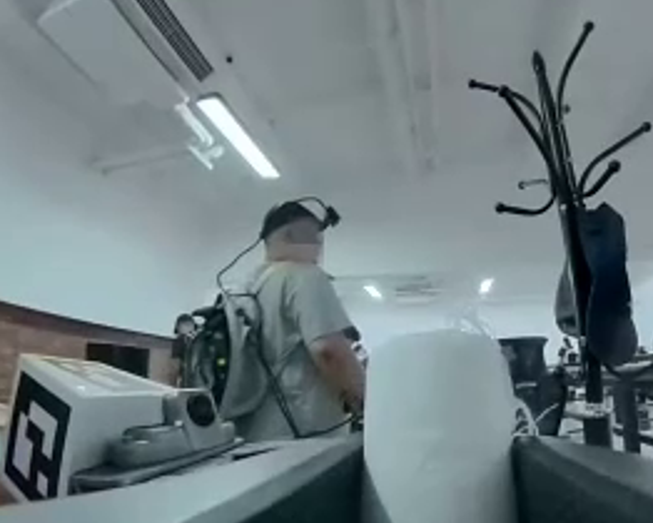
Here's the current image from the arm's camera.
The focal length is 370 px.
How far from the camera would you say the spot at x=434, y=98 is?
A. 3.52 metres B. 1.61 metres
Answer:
A. 3.52 metres
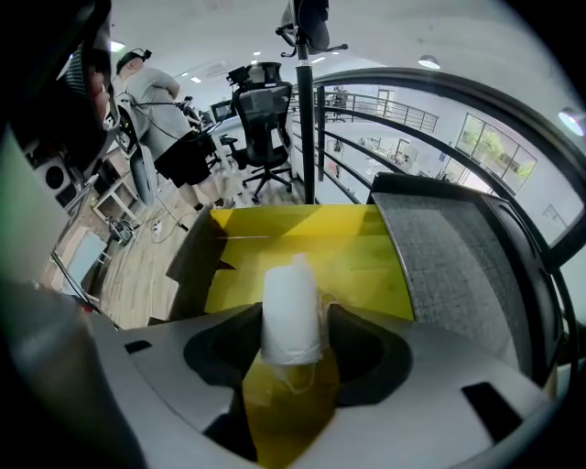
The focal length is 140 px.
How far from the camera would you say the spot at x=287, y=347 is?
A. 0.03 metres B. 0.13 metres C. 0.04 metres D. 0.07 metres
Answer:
D. 0.07 metres
